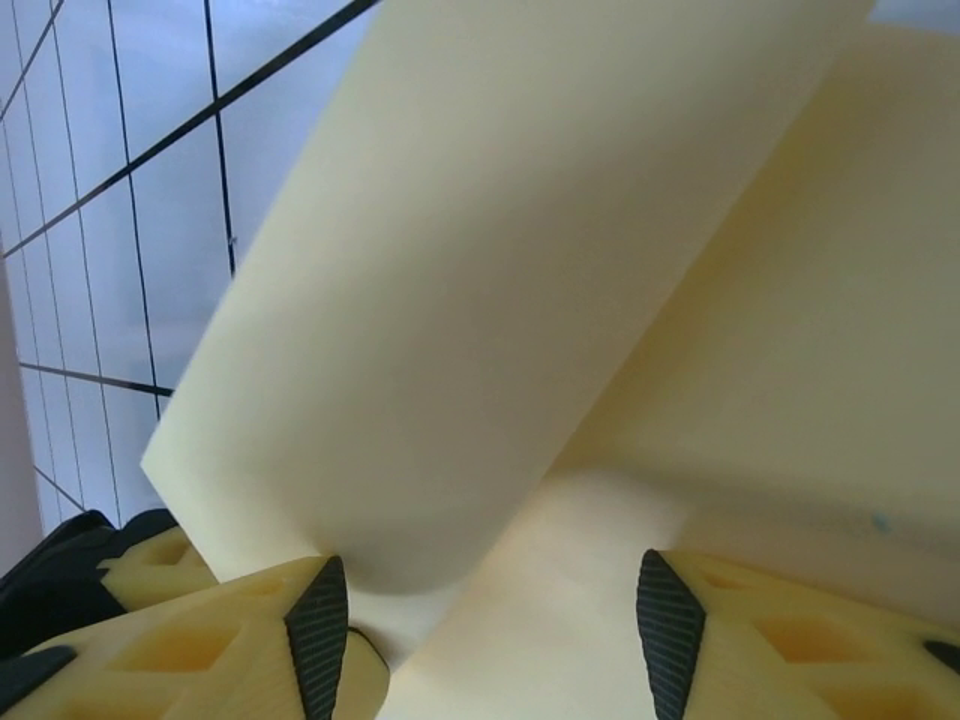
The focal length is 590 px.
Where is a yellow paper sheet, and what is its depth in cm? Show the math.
Pixel: (795, 371)
Edges: (762, 489), (863, 34)
Size in pixels = sqrt((863 - 762)^2 + (489 - 34)^2) = 466 px
Actual size: about 5.9 cm
Depth = focal length * actual size / size in pixels = 590 * 5.9 / 466 = 7.5 cm
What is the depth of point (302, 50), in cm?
15.3
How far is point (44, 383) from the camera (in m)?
0.476
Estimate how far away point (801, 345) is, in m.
0.078
